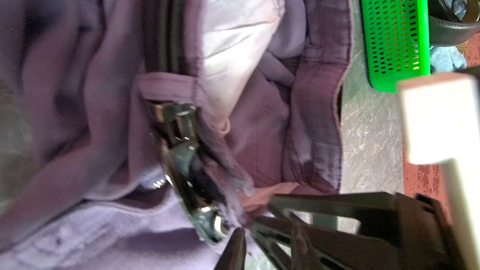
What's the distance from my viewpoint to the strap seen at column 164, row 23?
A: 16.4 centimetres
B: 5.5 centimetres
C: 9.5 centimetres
C
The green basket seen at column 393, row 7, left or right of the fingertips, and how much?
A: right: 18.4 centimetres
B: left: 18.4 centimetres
A
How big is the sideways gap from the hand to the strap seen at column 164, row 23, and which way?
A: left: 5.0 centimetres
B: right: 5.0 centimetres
A
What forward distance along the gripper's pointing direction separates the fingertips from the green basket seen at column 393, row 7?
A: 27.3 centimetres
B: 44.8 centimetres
A
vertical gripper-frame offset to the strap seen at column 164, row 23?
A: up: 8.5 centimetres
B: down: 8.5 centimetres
A
